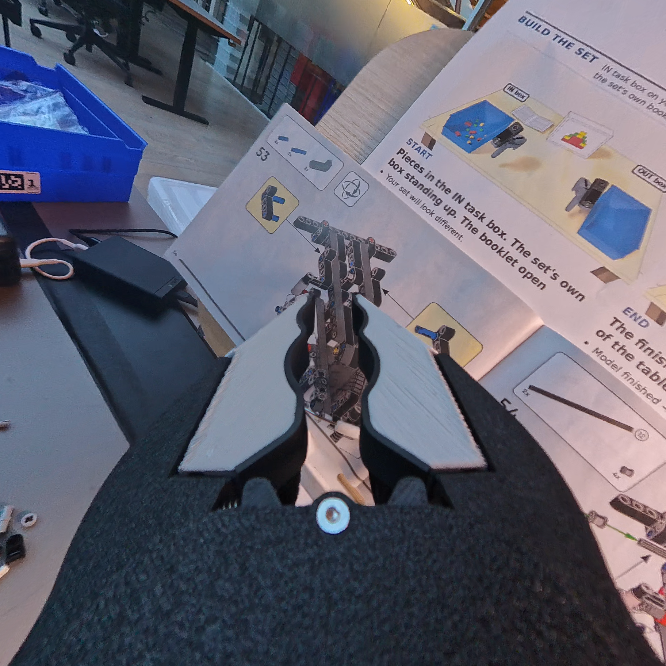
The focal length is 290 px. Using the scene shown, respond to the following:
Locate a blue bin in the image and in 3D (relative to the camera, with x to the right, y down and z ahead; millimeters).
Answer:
[61,158], at (-336, -218, 364)

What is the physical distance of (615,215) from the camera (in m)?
0.129

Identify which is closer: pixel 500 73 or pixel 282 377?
pixel 282 377

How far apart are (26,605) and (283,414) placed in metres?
0.252

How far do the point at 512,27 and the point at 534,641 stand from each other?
231mm

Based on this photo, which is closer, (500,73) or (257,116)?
(500,73)

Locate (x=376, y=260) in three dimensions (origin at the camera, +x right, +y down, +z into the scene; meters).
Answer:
(0.024, -0.040, 0.157)

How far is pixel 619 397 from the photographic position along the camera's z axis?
12.0 centimetres

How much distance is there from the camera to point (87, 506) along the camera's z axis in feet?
0.744

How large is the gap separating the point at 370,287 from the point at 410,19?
174.26 inches

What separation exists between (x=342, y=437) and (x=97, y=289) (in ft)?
1.165

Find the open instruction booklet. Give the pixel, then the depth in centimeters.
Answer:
[243,256], 18.3 centimeters

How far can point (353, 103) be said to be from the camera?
6.74 inches

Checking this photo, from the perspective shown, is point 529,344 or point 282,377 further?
point 529,344

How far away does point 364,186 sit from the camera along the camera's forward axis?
16.2cm

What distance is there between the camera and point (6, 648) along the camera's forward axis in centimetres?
17.3

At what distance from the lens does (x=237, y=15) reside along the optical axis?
4.312 m

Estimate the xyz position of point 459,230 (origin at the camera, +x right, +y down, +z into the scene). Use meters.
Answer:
(0.065, -0.052, 0.148)

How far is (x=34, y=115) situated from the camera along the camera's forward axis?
38.8 cm
